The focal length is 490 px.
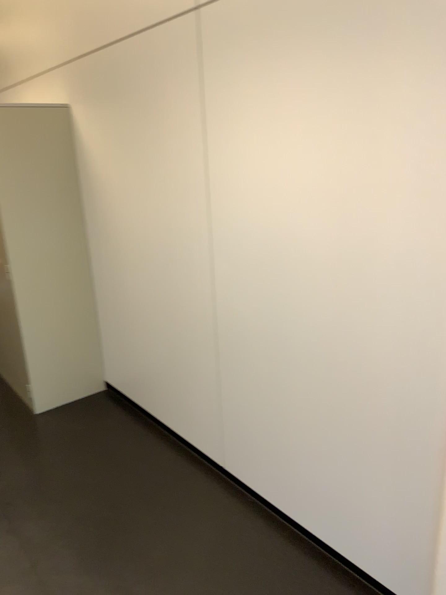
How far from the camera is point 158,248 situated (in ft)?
8.40

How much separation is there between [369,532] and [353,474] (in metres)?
0.22

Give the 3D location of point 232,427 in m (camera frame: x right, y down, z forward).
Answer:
(0.05, 0.66, 2.37)

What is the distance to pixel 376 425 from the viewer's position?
1.65m

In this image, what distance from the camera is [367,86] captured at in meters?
1.41

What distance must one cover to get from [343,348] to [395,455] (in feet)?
1.25

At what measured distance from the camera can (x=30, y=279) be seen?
3.06m

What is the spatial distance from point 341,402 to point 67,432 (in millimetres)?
1900

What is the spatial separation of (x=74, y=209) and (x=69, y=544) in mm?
1936

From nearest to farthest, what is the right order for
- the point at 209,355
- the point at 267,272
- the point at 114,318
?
the point at 267,272 → the point at 209,355 → the point at 114,318

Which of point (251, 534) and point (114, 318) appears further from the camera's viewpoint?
point (114, 318)

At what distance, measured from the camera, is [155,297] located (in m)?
2.69

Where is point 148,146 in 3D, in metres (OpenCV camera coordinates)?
(-0.36, -0.71, 2.42)

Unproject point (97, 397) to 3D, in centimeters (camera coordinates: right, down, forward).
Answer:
(-87, 74, 345)

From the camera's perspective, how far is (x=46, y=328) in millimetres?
3184

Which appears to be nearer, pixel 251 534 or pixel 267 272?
pixel 267 272

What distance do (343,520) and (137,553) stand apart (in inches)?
34.4

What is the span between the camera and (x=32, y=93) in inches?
134

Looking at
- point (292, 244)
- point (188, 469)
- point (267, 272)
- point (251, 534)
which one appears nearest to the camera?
point (292, 244)

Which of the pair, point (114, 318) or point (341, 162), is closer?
point (341, 162)

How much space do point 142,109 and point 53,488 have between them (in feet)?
6.35

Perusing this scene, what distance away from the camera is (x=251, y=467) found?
7.58 feet

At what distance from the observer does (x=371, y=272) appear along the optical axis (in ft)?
5.06
